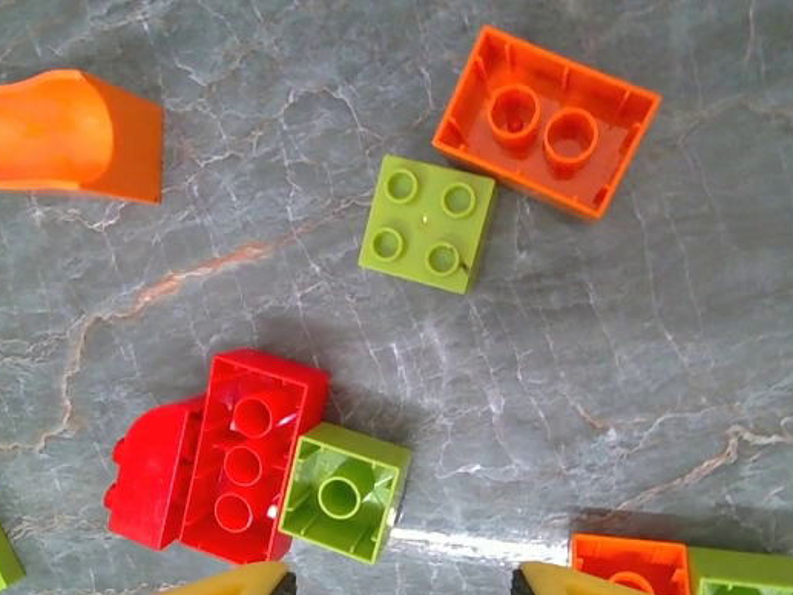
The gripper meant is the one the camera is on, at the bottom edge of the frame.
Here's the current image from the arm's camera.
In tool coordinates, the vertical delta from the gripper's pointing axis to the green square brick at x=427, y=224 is 3.5cm up.
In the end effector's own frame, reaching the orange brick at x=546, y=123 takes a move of 3.8cm to the right, 6.0cm up and 10.0cm forward.
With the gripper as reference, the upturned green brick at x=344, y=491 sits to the left.
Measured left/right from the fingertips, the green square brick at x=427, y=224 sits 0.7cm to the right.
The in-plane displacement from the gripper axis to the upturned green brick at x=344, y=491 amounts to 1.8cm to the left and 4.4cm down.
